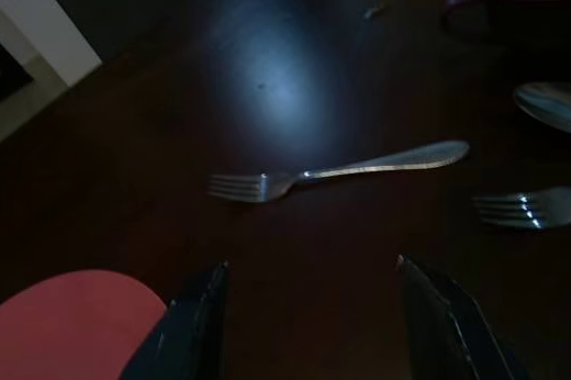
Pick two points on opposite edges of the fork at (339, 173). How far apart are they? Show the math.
Actual size: about 17.3 cm
Opposite edges: (209, 192), (465, 155)
Size in pixels = sqrt((465 - 209)^2 + (192 - 155)^2) = 259 px
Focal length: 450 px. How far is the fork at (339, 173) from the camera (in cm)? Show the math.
Distance = focal length * actual size / size in pixels = 450 * 17.3 / 259 = 30.1 cm
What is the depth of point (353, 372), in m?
0.21
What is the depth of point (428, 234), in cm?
24.1
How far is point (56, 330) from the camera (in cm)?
30.0
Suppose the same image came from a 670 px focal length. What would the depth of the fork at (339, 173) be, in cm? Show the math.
Distance = focal length * actual size / size in pixels = 670 * 17.3 / 259 = 44.8 cm
